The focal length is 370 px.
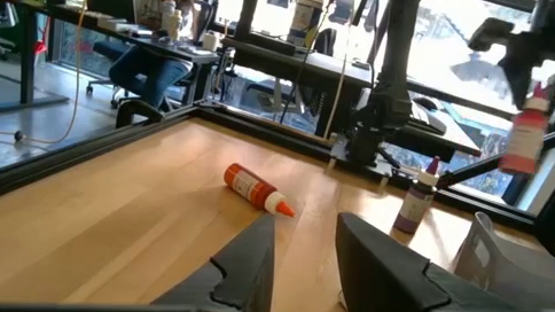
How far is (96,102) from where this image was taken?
2952mm

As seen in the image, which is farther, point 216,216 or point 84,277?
point 216,216

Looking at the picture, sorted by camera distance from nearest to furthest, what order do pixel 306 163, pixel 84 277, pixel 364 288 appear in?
1. pixel 364 288
2. pixel 84 277
3. pixel 306 163

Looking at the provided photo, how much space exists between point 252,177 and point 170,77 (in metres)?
1.998

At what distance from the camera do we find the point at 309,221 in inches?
19.85

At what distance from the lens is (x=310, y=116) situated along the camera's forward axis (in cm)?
114.7

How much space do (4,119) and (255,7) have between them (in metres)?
2.006

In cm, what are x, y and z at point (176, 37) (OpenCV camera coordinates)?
(-57.2, -66.6, 207.4)

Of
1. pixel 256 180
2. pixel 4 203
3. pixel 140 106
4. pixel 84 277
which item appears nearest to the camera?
pixel 84 277

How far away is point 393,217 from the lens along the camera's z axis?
601 millimetres

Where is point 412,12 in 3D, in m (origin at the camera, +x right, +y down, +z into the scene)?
(0.245, -0.263, 0.692)

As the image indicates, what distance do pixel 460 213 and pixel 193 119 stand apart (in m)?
0.548

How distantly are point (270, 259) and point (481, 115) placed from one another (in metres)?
3.064

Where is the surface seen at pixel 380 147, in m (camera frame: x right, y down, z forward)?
(0.202, -0.017, 0.745)

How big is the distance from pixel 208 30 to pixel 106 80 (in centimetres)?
119.5

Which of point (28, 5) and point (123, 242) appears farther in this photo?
point (28, 5)

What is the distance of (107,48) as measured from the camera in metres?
2.741

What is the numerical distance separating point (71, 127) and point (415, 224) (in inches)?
95.08

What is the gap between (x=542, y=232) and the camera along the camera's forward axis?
2.254 feet

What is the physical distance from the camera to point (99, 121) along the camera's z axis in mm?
2617

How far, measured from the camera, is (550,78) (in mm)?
480

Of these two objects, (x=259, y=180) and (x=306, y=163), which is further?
(x=306, y=163)

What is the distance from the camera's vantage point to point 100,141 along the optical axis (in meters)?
0.508
